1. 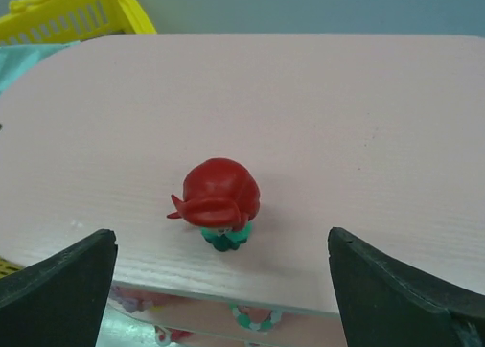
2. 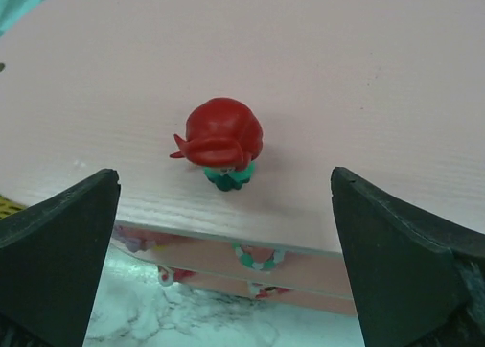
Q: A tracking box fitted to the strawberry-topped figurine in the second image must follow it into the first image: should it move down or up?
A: down
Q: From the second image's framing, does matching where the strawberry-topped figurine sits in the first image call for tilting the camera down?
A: no
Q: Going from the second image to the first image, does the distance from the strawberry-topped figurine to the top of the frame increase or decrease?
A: increase
